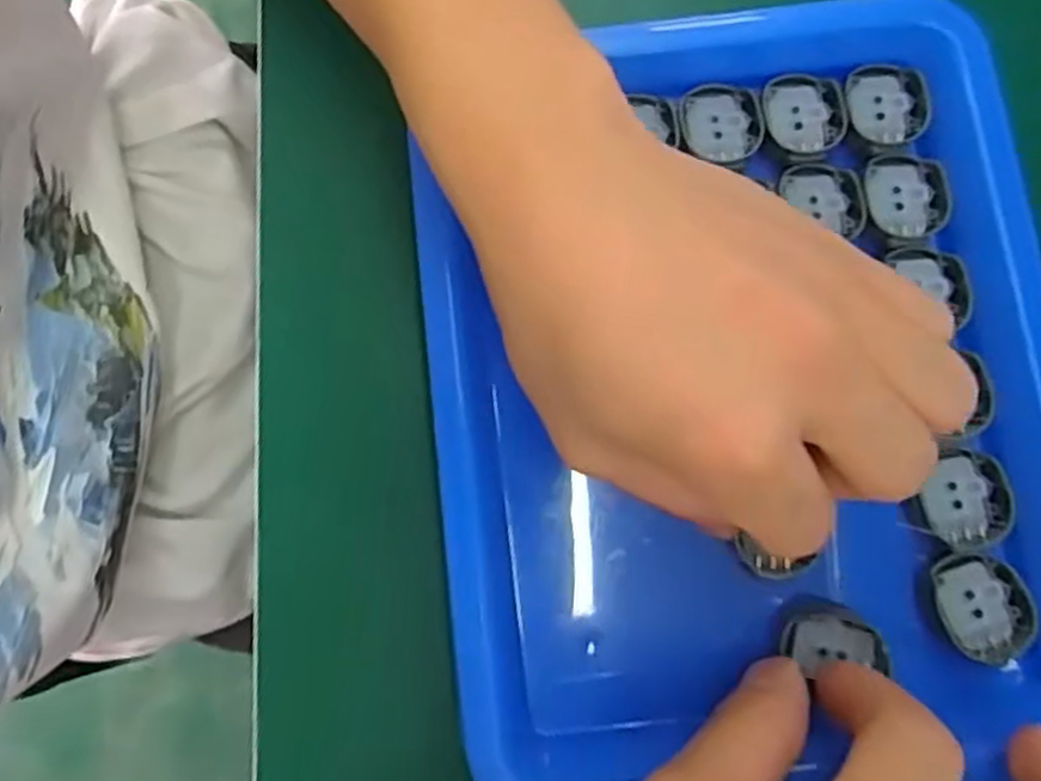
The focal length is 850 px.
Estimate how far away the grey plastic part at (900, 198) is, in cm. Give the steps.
Edge pixels: (865, 198), (950, 198)
Real size ≈ 2.6 cm
Size in the image = 950 - 865 = 85 px
Depth = focal length × real size / size in the image = 850 × 2.6 / 85 = 26.0 cm
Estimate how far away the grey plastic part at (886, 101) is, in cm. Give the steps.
Edge pixels: (845, 105), (929, 105)
Real size ≈ 2.6 cm
Size in the image = 929 - 845 = 84 px
Depth = focal length × real size / size in the image = 850 × 2.6 / 84 = 26.3 cm
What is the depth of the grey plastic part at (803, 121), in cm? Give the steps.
Edge pixels: (762, 115), (846, 115)
Real size ≈ 2.6 cm
Size in the image = 846 - 762 = 84 px
Depth = focal length × real size / size in the image = 850 × 2.6 / 84 = 26.3 cm
